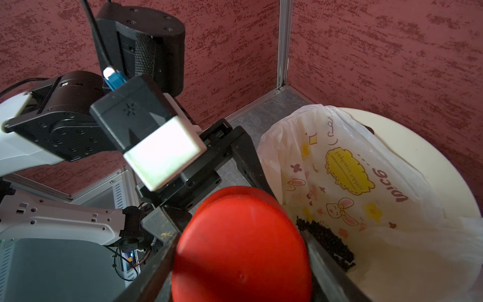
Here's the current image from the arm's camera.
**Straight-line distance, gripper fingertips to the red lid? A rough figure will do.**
21 millimetres.

